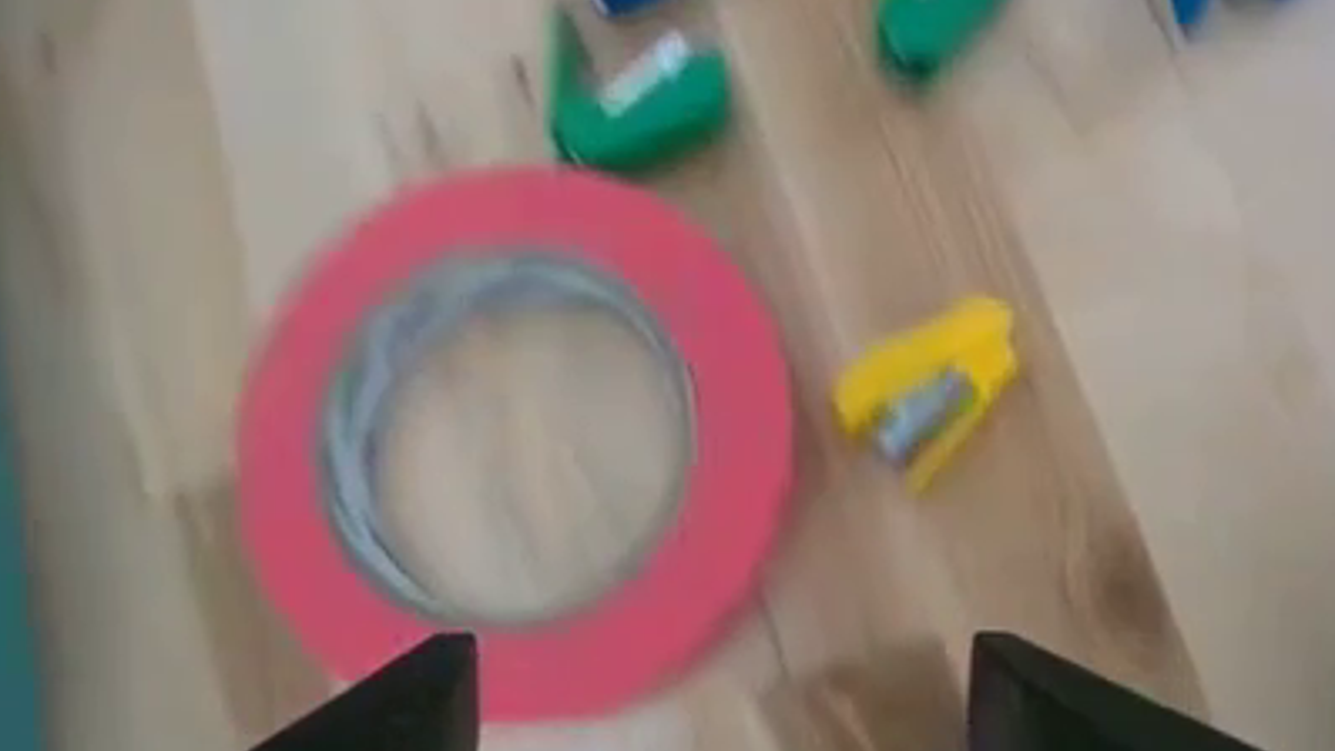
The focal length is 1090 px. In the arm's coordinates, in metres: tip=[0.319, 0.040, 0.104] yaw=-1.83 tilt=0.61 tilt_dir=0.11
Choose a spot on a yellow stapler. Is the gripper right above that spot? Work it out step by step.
Yellow stapler: at (917, 390)
Where the gripper would land: (828, 702)
Gap right in the picture ≈ 0.021 m
Gap up in the picture ≈ 0.059 m
Picture right, in the arm's axes = (cos(yaw), sin(yaw)) = (cos(-1.83), sin(-1.83)) = (-0.256, -0.967)
Picture up, in the arm's axes = (-sin(yaw), cos(yaw)) = (0.967, -0.256)
Move = gap right × picture right + gap up × picture up = 0.021 × (-0.256, -0.967) + 0.059 × (0.967, -0.256) = (0.052, -0.035) m
Goal = tip + move = (0.319, 0.040) + (0.052, -0.035) = (0.371, 0.005) m
Distance to move = √(0.052² + (-0.035)²) = 0.063 m
Lined up (within 0.02 m)? 0.063 ≥ 0.02, so no
